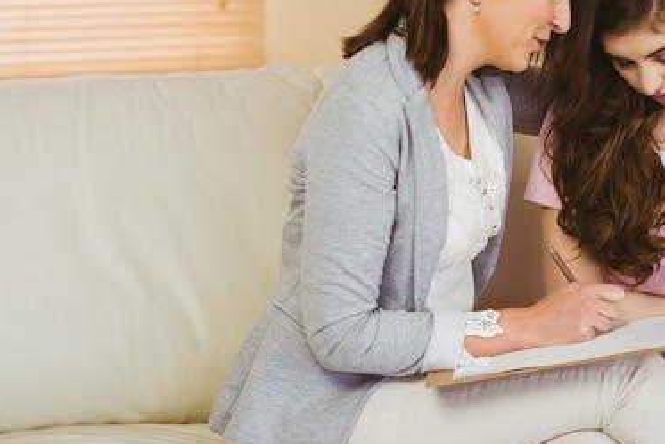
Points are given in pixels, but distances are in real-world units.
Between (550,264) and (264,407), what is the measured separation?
1.87 ft

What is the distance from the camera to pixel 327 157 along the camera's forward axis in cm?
223

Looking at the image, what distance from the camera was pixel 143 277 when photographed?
9.01ft

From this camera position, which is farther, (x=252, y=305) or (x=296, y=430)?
(x=252, y=305)

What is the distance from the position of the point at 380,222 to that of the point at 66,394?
0.73 meters

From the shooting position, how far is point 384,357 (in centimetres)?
222

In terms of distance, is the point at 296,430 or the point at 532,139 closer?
the point at 296,430

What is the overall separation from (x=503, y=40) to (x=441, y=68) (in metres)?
0.10

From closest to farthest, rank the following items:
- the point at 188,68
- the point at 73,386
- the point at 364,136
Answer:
the point at 364,136
the point at 73,386
the point at 188,68

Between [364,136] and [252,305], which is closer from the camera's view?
[364,136]

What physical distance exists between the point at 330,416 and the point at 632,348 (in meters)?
0.43

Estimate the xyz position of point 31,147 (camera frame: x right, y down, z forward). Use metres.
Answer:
(-0.50, -0.12, 2.75)

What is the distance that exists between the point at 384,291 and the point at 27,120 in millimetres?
774

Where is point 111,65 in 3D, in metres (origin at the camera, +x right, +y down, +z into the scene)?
(-0.51, -0.36, 3.81)

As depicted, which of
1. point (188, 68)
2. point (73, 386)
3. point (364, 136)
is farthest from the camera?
point (188, 68)

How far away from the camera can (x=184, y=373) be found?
2.74 metres

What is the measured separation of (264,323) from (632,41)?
0.69 m

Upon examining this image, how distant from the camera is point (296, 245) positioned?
236 centimetres

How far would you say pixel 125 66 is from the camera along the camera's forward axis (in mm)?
3823

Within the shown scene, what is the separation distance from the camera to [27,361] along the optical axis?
2.66m

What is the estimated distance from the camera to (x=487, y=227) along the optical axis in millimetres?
2419

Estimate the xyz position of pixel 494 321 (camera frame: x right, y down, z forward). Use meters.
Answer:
(0.22, 0.14, 2.25)

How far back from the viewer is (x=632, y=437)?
2.17 meters
